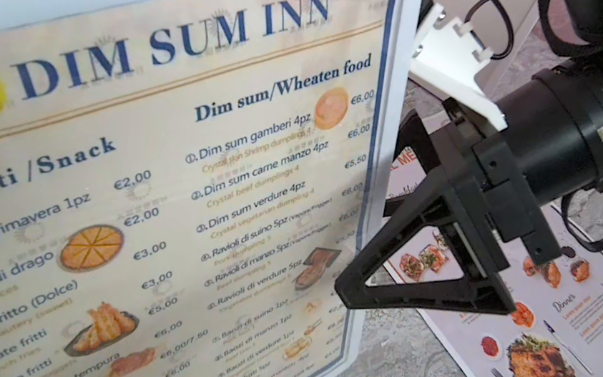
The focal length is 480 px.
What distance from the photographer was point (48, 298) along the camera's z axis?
175mm

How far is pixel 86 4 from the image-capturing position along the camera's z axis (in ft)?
0.42

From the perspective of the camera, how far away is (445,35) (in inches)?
9.65

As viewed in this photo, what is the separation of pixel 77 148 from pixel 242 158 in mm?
62

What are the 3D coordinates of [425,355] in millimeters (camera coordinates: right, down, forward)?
(102, 129, 403)

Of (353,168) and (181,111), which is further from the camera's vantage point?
(353,168)

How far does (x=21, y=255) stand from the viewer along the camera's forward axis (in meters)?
0.16

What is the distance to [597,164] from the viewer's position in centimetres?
23.0

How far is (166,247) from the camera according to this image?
0.20 metres

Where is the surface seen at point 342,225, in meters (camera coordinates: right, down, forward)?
(0.021, 0.018, 0.258)

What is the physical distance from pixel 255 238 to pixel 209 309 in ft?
0.14

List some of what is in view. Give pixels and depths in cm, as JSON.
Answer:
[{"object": "pale food-photo menu", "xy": [567, 336], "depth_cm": 43.3}]

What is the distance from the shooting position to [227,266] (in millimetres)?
223

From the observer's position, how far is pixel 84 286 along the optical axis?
0.595 feet

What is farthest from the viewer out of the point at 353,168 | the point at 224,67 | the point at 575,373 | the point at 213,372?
the point at 575,373

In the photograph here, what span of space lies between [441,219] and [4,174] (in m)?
0.16

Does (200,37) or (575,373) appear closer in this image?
(200,37)

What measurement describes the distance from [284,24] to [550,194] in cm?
16.0
